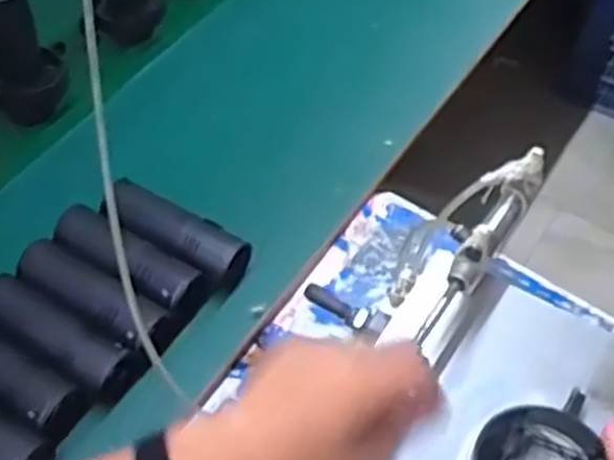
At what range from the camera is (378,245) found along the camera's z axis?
0.851 m

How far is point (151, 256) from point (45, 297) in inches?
4.37

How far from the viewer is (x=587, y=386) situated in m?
0.571

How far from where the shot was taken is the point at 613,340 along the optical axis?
601 millimetres

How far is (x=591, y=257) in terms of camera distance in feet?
5.846

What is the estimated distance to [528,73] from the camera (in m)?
2.050

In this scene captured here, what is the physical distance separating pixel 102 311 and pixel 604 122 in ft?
5.795

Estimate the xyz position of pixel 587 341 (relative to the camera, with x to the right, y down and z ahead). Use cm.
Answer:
(22.5, 9.1, 60.3)

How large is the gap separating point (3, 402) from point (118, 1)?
0.562 meters

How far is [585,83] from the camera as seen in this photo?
2039mm

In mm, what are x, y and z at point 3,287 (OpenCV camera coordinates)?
(-289, 55, 693)

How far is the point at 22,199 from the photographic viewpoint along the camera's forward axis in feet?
2.783

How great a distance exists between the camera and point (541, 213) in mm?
1923

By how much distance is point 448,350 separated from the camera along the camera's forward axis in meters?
0.589

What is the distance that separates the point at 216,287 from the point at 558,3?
1487 mm

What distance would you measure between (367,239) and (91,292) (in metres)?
0.317

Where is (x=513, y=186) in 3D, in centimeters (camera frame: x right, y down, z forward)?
(16.4, -3.3, 61.0)
